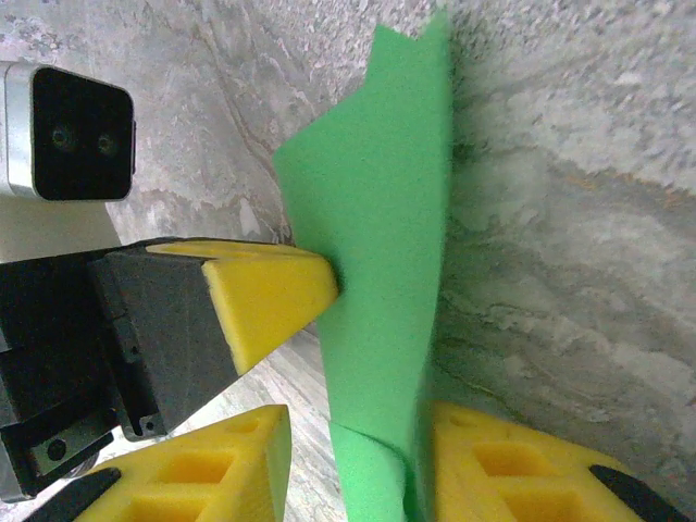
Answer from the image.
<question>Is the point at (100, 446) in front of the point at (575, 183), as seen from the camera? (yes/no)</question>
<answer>no</answer>
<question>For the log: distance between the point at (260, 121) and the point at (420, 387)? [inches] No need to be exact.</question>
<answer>5</answer>
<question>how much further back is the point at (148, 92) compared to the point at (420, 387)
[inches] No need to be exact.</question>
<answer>7</answer>
